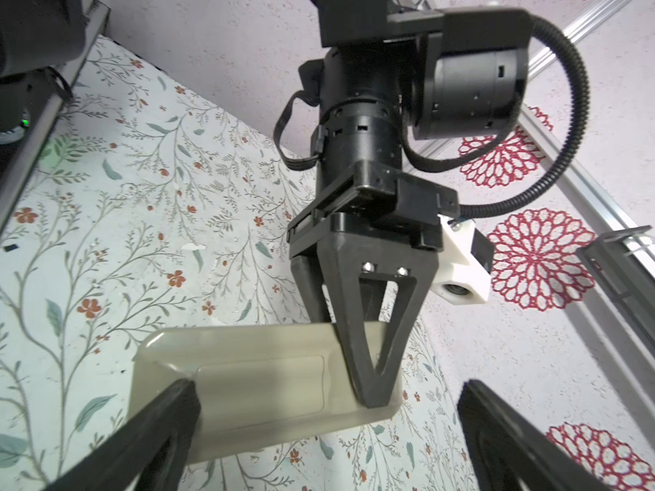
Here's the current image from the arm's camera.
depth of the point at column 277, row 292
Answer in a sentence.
As far as I can tell, the point at column 277, row 292 is 0.398 metres from the camera.
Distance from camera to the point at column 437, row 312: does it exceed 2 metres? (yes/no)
no
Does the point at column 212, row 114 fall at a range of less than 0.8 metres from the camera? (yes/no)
yes
